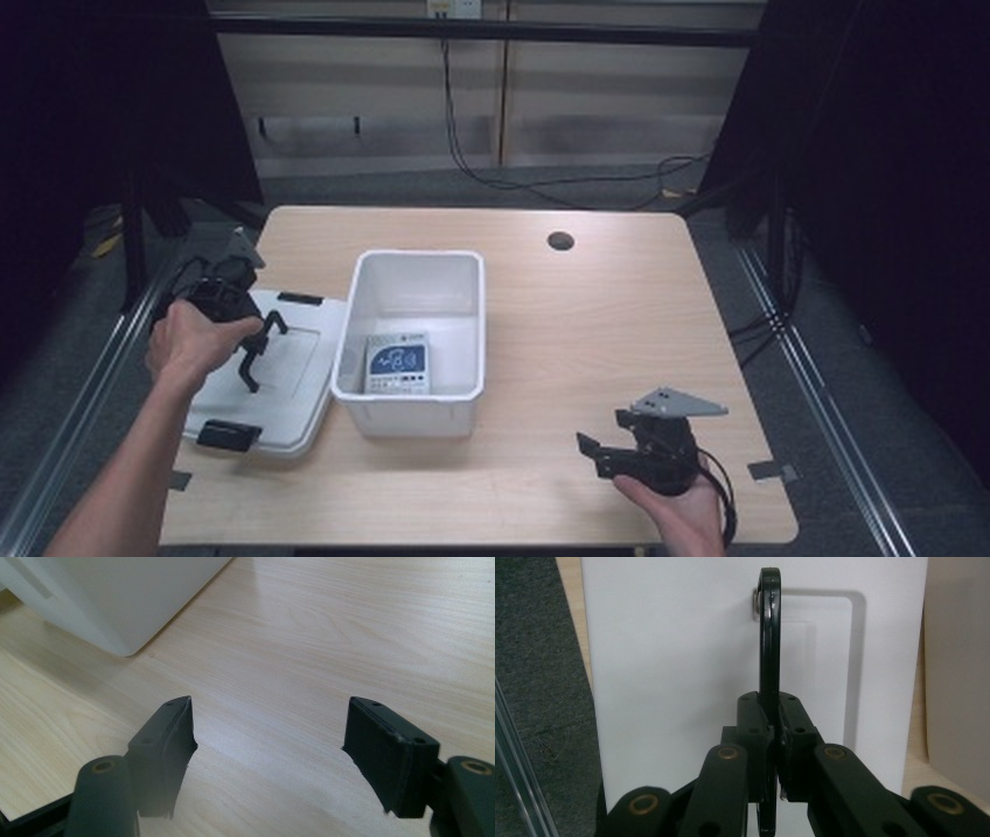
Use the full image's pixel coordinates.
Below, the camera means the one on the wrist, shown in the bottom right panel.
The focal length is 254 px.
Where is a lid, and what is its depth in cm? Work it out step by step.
Position in the image: (670, 674)
Opposite edges: (593, 683), (912, 683)
Span in the image = 912 - 593 = 319 px
Real span ≈ 22.1 cm
Depth = focal length × real span / span in the image = 254 × 22.1 / 319 = 17.6 cm
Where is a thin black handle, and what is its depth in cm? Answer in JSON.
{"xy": [769, 644], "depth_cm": 8.9}
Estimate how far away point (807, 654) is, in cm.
17.2
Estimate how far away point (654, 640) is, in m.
0.164
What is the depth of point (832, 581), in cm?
16.3
